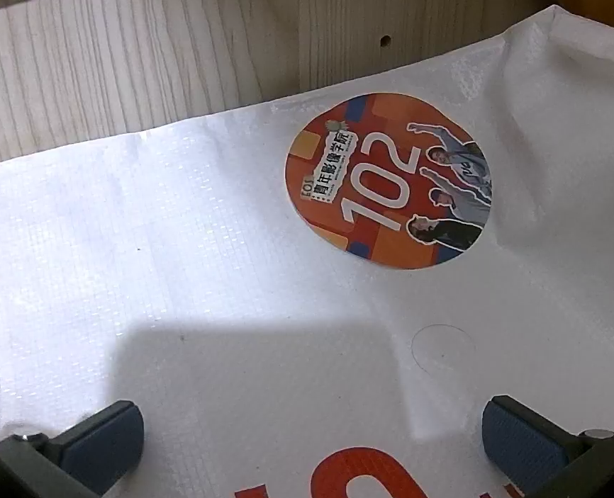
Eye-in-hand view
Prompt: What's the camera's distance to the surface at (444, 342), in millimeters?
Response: 150mm

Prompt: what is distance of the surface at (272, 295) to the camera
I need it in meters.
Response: 0.156m

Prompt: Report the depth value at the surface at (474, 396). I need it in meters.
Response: 0.137m

